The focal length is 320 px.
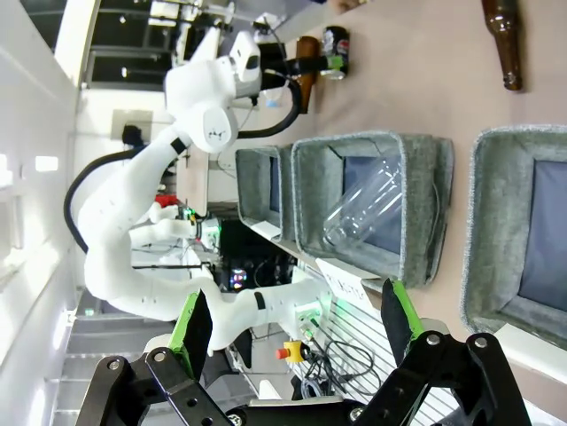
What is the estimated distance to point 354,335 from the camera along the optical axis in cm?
83.5

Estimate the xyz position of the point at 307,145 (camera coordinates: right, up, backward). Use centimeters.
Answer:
(4.6, 14.1, -60.4)

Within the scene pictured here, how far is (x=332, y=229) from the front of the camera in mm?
658

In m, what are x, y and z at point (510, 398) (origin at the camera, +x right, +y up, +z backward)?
(0.065, -0.051, -0.065)

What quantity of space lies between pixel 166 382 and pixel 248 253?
248.8 centimetres

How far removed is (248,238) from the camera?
238.7 cm

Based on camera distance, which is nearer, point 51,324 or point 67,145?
point 51,324

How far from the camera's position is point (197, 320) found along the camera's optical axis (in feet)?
0.418

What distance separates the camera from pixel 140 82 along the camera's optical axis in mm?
4581

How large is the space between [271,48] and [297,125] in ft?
0.916

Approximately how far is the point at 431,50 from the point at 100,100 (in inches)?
211.45

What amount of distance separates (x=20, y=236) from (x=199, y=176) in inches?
96.59

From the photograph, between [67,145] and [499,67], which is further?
[67,145]

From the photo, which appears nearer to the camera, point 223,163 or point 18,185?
point 223,163

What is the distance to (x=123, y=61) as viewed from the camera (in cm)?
436.5

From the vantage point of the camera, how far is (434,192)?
407 mm

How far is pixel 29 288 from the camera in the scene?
9.591ft

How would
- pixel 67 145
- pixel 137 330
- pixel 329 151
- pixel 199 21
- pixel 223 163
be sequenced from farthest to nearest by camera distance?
pixel 137 330 → pixel 67 145 → pixel 199 21 → pixel 223 163 → pixel 329 151

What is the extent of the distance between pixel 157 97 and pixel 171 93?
495.7cm

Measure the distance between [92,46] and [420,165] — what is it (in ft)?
18.475

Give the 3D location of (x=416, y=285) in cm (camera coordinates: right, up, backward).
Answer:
(19.4, -9.6, -43.8)

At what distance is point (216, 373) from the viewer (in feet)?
8.096

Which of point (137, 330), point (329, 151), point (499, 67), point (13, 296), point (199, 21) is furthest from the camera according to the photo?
point (137, 330)
